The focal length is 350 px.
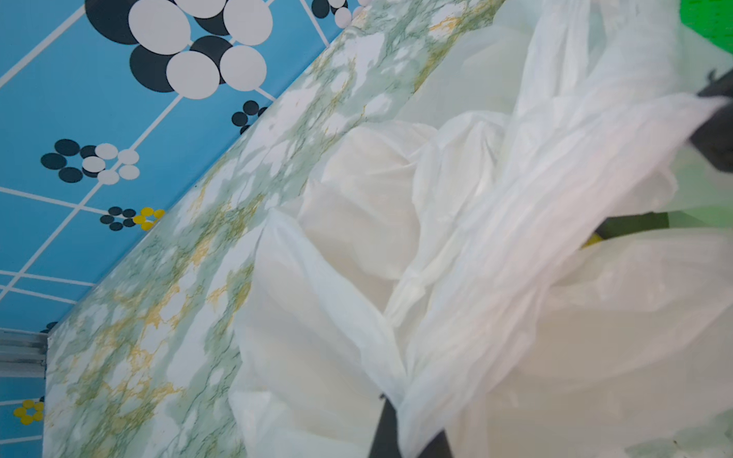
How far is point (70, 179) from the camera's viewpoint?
450mm

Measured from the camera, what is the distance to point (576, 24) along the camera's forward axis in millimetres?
94

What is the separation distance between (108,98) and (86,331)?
0.867 feet

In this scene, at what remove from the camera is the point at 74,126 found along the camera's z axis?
41.7 centimetres

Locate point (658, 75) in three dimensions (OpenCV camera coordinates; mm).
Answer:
(72, -35, 75)

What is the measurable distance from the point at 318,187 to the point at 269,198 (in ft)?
0.889

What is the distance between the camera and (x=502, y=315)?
77 millimetres

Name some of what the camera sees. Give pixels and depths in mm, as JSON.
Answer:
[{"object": "bag", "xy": [508, 258], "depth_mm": 75}]

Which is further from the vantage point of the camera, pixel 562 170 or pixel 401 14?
pixel 401 14

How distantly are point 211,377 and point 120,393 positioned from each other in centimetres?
12.8

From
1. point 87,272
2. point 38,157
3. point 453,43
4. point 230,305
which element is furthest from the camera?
point 87,272

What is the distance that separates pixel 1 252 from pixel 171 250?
0.645 ft

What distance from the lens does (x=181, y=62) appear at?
0.419 m

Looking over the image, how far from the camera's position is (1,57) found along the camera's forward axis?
359 millimetres

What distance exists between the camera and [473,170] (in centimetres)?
10.4

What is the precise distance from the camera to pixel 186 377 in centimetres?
36.2

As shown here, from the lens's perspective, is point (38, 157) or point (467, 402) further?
point (38, 157)

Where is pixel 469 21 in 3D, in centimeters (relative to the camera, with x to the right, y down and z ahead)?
(10.5, -19.8, 32.9)
